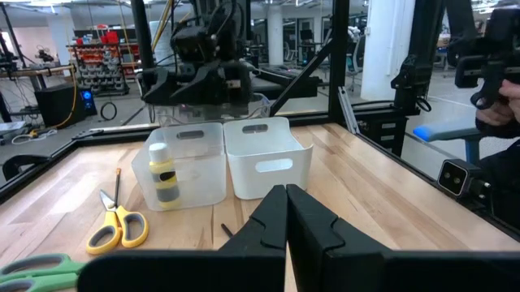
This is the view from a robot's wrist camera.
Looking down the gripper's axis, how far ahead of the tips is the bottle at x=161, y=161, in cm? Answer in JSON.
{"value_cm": 25.1}

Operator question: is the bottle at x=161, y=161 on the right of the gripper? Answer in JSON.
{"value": false}

